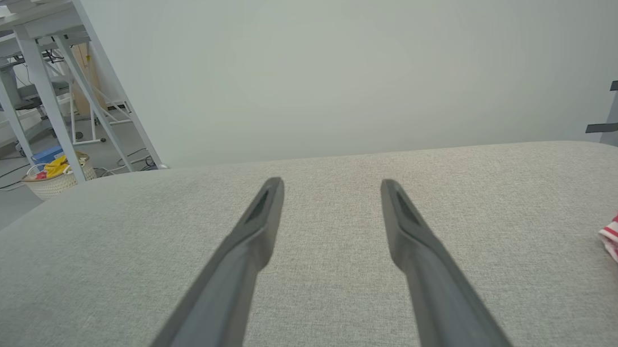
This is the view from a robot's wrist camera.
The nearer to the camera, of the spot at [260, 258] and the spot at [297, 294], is the spot at [260, 258].
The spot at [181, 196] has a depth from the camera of 17.8 inches.
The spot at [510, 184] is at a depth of 13.0 inches.
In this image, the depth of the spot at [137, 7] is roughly 25.3 inches.
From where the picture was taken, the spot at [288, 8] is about 22.2 inches away.
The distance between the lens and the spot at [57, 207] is 20.8 inches.
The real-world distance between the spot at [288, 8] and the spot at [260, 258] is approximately 23.9 inches.
